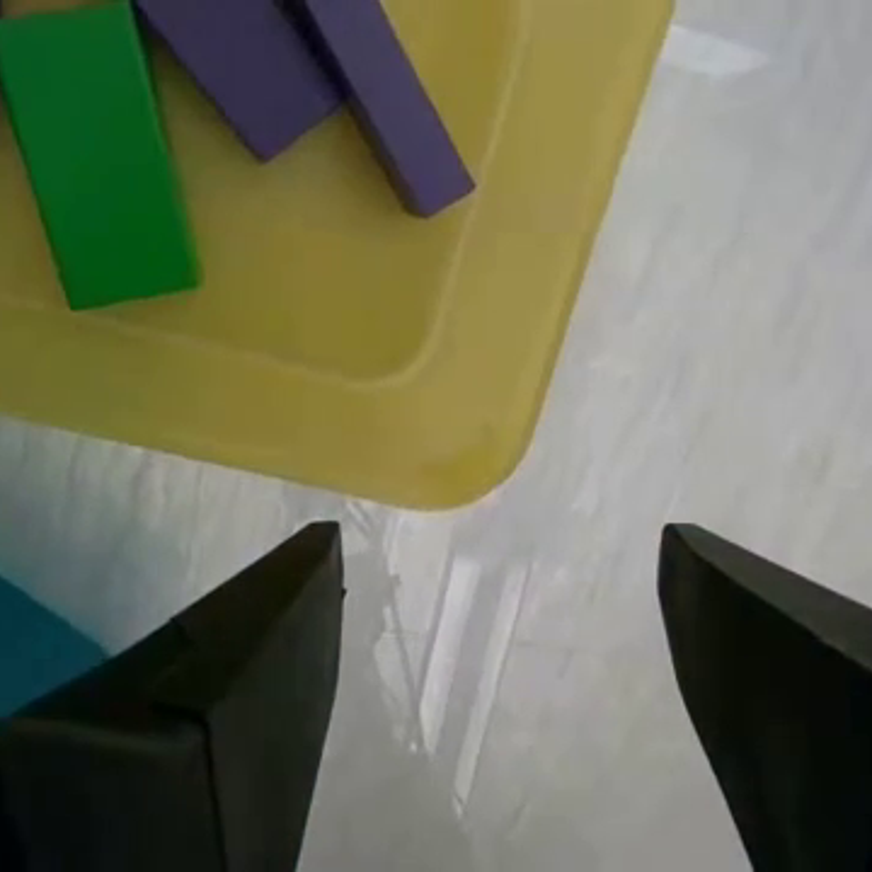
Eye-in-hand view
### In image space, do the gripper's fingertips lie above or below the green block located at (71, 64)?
Below.

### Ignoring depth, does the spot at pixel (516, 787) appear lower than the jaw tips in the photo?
Yes.

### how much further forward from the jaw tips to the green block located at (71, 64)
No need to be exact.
Roughly 8 cm.

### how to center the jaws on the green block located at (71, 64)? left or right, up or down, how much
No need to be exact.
Left by 8 cm, then up by 7 cm.

